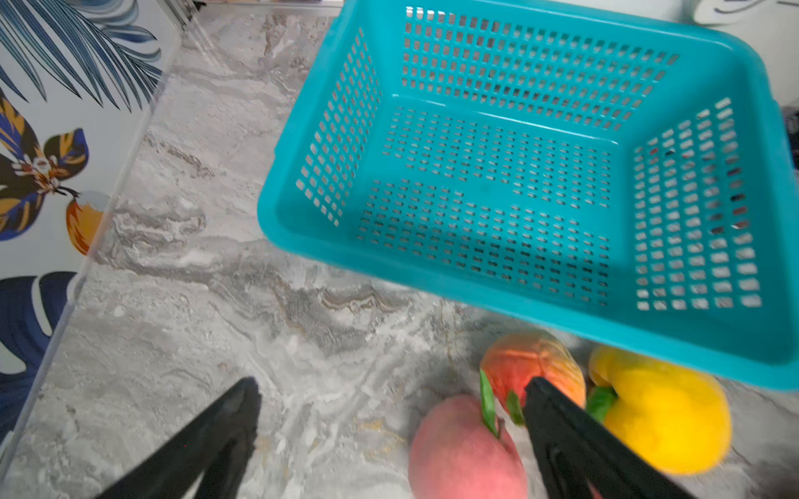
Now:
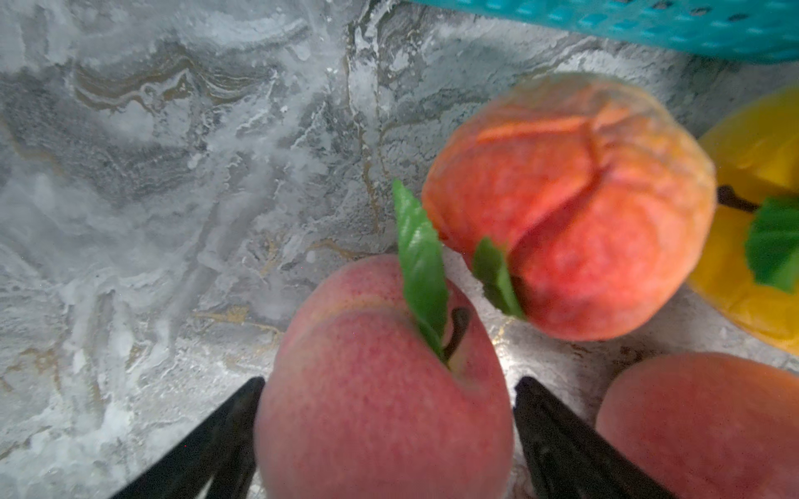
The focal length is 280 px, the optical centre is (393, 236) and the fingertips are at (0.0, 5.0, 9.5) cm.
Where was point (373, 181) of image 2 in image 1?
[452, 356]
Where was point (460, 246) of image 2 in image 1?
[501, 393]
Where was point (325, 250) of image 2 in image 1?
[427, 390]
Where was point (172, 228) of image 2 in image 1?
[351, 370]
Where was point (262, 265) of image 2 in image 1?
[394, 396]
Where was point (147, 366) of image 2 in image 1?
[320, 453]
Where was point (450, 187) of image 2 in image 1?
[496, 369]
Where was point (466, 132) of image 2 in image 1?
[499, 347]
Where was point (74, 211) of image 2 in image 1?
[305, 355]
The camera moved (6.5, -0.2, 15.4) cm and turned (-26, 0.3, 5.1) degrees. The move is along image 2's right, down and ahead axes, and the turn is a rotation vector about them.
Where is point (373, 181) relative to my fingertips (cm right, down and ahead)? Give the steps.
Same point in image 1: (452, 356)
Lens distortion: small
Without the rotation = (452, 356) rotated by (26, -0.3, -5.1) degrees = (450, 217)
Disparity in x = 450 − 373 = 77 px
Pixels from centre = 450 − 393 = 57 px
Depth = (focal length × move right − pixels from centre × move ahead) / disparity = (280 × 6.5 − 57 × 15.4) / 77 = (1820 − 877.8) / 77 = 942.2 / 77 = 12.2 cm
Right of the camera = (x − centre x) × depth / focal length = (373 − 393) × 12.2 / 280 = -0.9 cm
Down from the camera = (y − centre y) × depth / focal length = (181 − 236) × 12.2 / 280 = -2.4 cm
From the fingertips = (right, down, depth) − fingertips = (-0.9, -2.4, 12.2) − (0.0, 5.0, 9.5) = (-0.9, -7.4, 2.7) cm
Between the fingers? no
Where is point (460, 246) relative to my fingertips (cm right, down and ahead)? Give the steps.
Same point in image 1: (501, 393)
Lens distortion: small, but non-square pixels can throw off triangulation
Depth ≈ 7.9 cm
Right of the camera = (x − centre x) × depth / focal length = (460 − 393) × 7.9 / 280 = 1.9 cm
Down from the camera = (y − centre y) × depth / focal length = (246 − 236) × 7.9 / 280 = 0.3 cm
From the fingertips = (right, down, depth) − fingertips = (1.9, 0.3, 7.9) − (0.0, 5.0, 9.5) = (1.9, -4.7, -1.6) cm
Between the fingers? no
